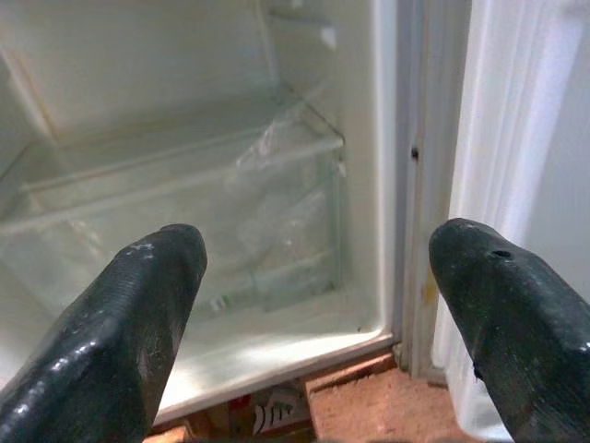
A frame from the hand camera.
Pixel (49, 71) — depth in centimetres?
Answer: Depth: 51.7cm.
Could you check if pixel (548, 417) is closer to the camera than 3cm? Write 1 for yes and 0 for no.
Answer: 0
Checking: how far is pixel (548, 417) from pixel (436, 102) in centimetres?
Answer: My estimate is 22.4cm.
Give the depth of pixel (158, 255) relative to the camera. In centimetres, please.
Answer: I'd estimate 7.5cm.
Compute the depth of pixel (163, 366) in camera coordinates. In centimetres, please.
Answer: It's 7.5cm away.
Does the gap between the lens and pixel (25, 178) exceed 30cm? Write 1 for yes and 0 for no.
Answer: 1
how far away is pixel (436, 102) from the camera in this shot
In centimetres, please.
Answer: It's 25.1cm away.
